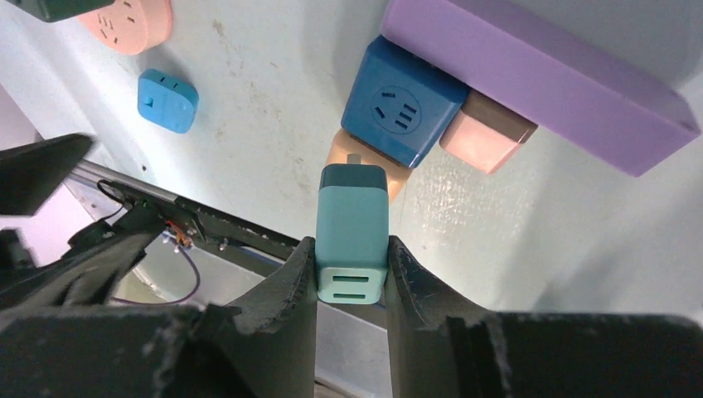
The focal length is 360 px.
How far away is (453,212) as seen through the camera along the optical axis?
0.323m

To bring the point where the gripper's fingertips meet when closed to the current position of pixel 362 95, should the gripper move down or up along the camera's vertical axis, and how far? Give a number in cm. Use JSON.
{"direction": "up", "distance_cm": 7.9}

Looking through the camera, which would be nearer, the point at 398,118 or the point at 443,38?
the point at 443,38

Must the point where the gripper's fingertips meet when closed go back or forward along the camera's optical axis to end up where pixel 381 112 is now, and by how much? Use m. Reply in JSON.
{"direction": "forward", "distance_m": 0.061}

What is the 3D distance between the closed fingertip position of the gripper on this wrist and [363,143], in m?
0.102

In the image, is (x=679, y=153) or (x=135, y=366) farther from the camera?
(x=679, y=153)

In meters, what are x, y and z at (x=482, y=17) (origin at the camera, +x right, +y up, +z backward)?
(0.060, 0.085, -0.165)

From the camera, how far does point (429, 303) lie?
7.9cm

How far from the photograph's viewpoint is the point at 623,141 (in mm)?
171

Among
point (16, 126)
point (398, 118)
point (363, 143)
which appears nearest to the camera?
point (398, 118)

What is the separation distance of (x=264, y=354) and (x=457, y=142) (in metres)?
0.181

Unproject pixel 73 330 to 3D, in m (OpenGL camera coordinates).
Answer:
(-0.027, -0.012, -0.033)

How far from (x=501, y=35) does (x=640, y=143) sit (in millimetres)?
85

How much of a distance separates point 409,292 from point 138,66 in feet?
1.372

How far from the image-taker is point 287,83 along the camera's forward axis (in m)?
0.306

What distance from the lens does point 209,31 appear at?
0.305 m

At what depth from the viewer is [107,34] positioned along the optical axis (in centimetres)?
32.1

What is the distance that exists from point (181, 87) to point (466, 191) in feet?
0.956

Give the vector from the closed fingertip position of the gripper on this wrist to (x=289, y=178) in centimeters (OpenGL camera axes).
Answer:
(-7.1, 4.1, -24.5)

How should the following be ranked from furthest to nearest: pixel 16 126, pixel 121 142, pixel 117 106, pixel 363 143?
1. pixel 16 126
2. pixel 121 142
3. pixel 117 106
4. pixel 363 143

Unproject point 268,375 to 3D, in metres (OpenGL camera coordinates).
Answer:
(-0.016, -0.033, -0.066)

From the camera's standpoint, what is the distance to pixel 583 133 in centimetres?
17.7

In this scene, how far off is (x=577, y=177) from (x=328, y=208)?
204 mm

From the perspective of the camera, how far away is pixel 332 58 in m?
0.271

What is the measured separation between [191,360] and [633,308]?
375mm

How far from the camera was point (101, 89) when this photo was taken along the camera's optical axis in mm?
442

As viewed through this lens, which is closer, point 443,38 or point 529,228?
point 443,38
